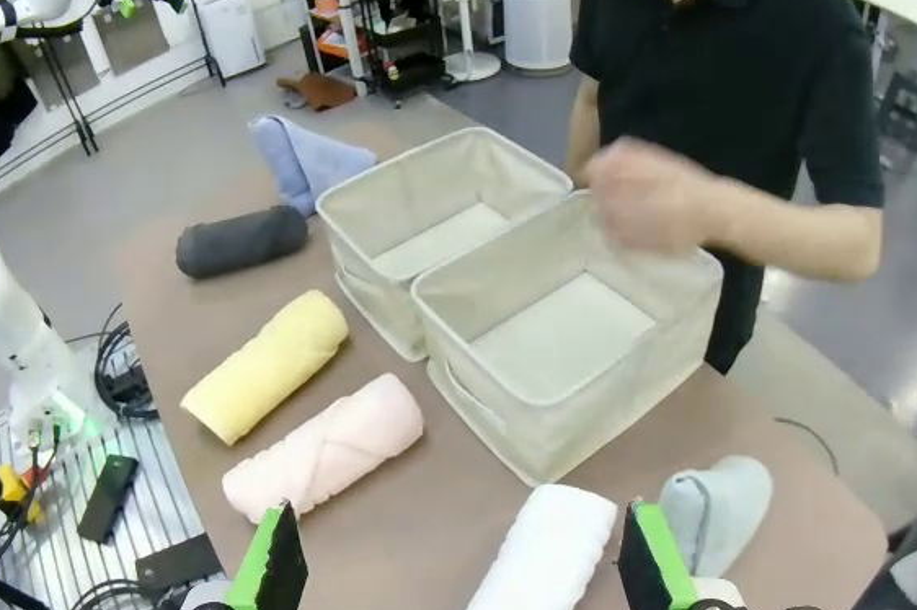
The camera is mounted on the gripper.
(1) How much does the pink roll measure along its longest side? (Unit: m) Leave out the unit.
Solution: 0.21
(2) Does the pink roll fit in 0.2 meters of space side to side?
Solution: yep
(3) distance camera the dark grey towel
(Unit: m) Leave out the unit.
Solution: 0.85
